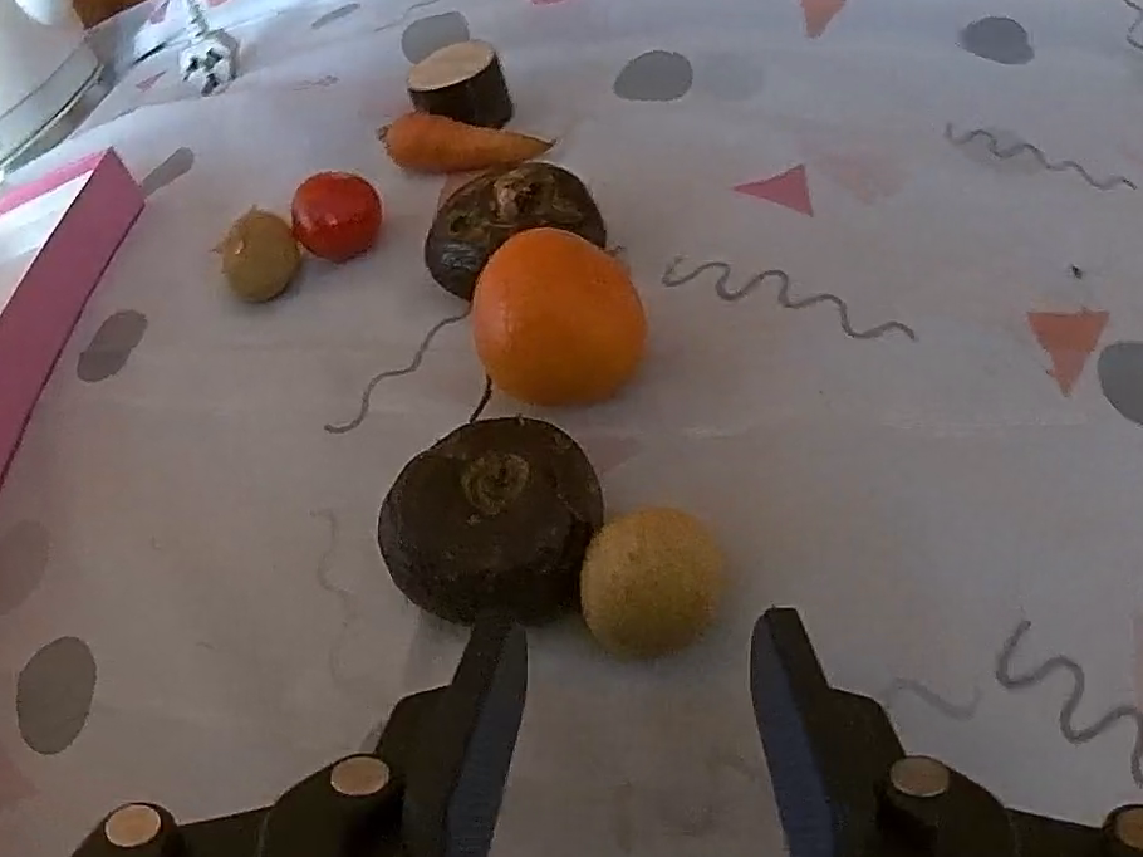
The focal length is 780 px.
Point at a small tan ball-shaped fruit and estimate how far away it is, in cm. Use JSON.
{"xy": [656, 563], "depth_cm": 13.1}
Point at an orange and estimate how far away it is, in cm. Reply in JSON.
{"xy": [559, 319], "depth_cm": 16.1}
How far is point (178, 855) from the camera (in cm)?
6.4
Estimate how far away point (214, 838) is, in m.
0.07
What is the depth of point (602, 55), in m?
0.29
